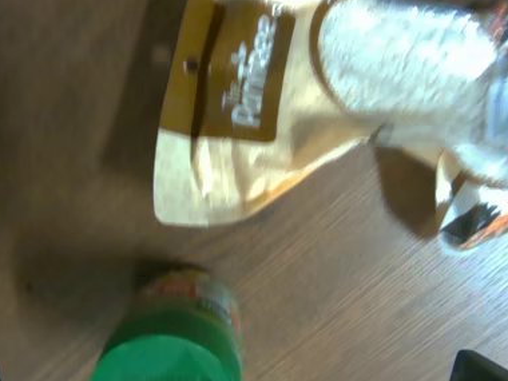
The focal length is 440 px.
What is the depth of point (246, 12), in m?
0.206
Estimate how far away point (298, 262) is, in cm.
25.6
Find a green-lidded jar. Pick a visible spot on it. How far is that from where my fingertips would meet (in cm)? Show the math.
Where the fingertips would meet: at (226, 374), depth ≈ 9.5 cm
Green-lidded jar: at (167, 378), depth ≈ 18.1 cm
Forward = object depth - fingertip depth = 18.1 - 9.5 = 8.6 cm
Right of the fingertips ≈ -2.5 cm
Down from the fingertips ≈ 3.4 cm
Straight-line distance = √(forward² + right² + down²) = √(8.6² + (-2.5)² + 3.4²) = 9.6 cm
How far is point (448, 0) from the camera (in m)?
0.221
